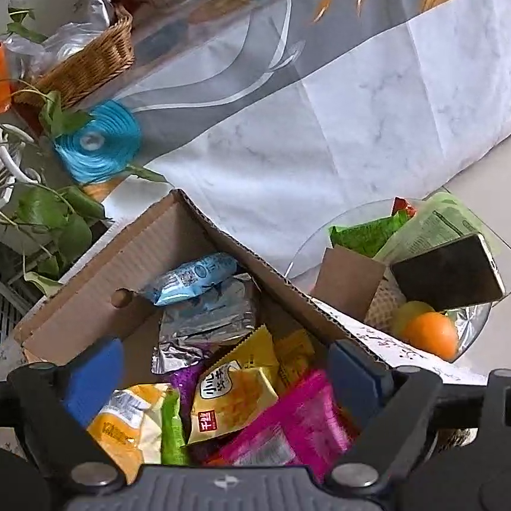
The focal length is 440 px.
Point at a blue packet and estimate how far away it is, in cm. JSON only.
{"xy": [196, 278], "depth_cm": 33.0}
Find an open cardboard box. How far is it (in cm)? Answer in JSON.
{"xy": [132, 253], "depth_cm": 36.3}
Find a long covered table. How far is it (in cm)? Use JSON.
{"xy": [358, 87], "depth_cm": 55.3}
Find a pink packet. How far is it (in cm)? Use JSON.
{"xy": [291, 425], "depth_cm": 21.0}
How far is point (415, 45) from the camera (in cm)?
53.2
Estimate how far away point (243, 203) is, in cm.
61.3
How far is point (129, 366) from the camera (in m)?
0.366
